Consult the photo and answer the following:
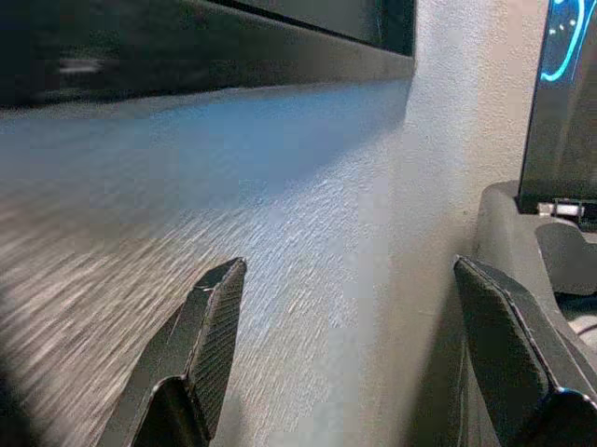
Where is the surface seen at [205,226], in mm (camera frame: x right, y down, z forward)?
(-32, 1, 126)

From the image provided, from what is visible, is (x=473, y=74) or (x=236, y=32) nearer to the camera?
(x=236, y=32)

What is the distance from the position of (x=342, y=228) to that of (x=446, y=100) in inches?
13.74

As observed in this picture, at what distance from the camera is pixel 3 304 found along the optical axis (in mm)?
69

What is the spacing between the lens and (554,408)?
0.209 ft

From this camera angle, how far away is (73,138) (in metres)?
0.077

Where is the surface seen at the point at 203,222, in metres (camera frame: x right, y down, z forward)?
(-0.032, 0.000, 0.124)

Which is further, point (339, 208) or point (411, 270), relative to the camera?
point (411, 270)

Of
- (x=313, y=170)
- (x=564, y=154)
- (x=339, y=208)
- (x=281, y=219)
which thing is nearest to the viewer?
(x=281, y=219)

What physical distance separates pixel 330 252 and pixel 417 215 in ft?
1.156

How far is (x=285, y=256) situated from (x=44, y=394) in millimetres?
141

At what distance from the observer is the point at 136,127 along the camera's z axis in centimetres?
9.3

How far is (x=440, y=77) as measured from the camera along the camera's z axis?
0.554 metres

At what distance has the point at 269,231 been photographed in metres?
0.182

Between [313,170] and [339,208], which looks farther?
[339,208]

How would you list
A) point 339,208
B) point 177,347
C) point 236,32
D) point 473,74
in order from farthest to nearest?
point 473,74 > point 339,208 > point 236,32 > point 177,347

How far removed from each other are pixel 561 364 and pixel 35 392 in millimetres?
100

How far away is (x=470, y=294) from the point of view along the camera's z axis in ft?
0.323

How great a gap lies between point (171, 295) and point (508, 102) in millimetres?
556

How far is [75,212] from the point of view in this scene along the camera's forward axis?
0.080 metres

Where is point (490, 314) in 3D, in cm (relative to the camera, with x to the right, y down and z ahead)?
(4.3, 2.1, 8.6)

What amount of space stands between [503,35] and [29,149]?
58.3 centimetres

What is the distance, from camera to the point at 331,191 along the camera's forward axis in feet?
0.934
